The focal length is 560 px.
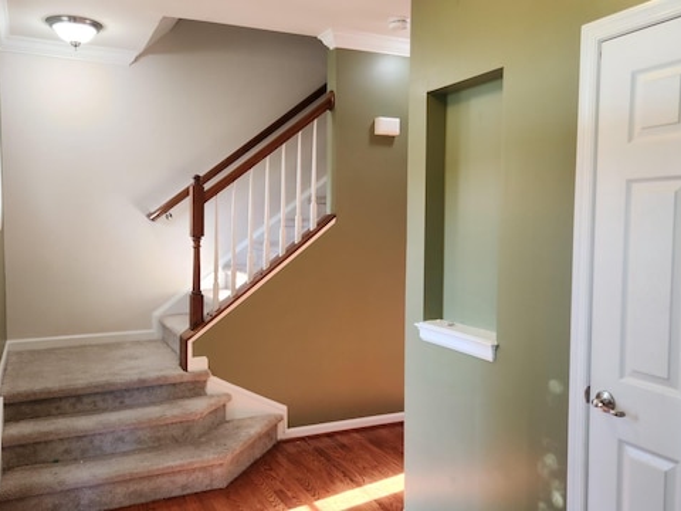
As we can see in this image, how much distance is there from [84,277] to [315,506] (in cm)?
238

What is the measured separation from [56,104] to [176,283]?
1543 millimetres

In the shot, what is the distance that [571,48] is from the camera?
5.81 feet

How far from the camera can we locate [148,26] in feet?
11.0

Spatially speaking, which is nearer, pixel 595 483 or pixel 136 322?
pixel 595 483

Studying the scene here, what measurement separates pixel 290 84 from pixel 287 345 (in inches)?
86.1

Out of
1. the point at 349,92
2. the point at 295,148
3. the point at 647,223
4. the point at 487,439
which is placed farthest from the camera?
the point at 295,148

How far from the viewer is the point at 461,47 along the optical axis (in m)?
2.26

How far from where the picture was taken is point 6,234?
148 inches

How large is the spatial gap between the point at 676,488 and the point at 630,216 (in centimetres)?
73

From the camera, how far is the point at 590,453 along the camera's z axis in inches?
68.0

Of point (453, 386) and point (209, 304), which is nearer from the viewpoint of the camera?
point (453, 386)

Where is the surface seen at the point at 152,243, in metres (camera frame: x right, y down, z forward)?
(-1.43, -0.09, 4.16)

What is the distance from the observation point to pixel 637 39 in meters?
1.57

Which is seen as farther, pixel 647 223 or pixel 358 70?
pixel 358 70

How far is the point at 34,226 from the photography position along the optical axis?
3.83m

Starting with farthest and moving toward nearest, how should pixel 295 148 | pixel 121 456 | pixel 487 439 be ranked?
1. pixel 295 148
2. pixel 121 456
3. pixel 487 439

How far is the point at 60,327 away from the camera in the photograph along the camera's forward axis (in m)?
3.95

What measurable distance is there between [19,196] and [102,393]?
1.63 m

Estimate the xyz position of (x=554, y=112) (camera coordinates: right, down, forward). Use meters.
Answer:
(0.69, -0.46, 1.84)

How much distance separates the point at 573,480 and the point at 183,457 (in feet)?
6.57

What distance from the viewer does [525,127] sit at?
195 cm

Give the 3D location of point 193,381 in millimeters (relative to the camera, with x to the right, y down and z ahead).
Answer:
(-904, 772, 3370)
